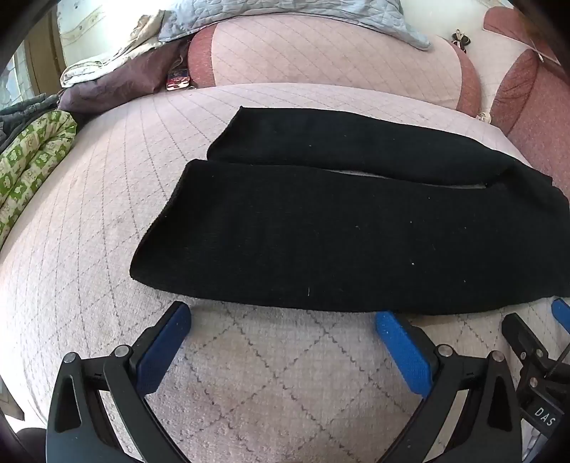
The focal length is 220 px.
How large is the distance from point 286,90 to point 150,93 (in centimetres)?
36.2

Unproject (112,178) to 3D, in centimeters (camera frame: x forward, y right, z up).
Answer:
(19.0, -19.9, 7.1)

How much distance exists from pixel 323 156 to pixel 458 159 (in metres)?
0.146

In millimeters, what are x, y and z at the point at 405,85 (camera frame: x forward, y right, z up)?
(356, 285, 356)

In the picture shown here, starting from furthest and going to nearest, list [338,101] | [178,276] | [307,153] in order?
[338,101] → [307,153] → [178,276]

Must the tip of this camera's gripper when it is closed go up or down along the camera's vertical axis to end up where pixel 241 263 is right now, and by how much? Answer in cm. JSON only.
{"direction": "up", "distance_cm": 2.1}

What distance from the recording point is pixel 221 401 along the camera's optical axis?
0.251 feet

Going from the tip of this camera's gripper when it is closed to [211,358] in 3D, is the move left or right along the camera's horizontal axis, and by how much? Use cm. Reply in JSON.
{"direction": "left", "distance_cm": 3.4}

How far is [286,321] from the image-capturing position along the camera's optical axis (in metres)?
0.102

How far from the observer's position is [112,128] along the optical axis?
12.27 inches

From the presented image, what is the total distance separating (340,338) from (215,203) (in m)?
0.111

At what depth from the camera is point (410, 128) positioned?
206mm

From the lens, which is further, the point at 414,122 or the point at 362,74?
the point at 362,74

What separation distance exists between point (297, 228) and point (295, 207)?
0.017 metres

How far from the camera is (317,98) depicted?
0.929 ft

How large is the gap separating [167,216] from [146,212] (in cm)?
5.0

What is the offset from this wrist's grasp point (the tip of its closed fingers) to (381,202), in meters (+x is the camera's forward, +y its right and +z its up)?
(0.010, 0.069, 0.060)

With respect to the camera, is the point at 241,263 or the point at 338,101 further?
the point at 338,101

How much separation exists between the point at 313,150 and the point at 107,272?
195 millimetres

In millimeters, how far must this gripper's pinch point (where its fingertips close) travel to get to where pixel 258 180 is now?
82

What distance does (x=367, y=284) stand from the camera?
107 millimetres

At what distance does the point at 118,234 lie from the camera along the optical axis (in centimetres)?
13.9

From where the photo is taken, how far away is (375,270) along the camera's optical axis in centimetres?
11.1

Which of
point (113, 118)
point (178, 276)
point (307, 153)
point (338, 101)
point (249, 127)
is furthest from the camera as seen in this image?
point (113, 118)

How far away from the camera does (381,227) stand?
128mm

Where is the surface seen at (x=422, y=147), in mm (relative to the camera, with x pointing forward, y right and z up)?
(181, 146, 95)
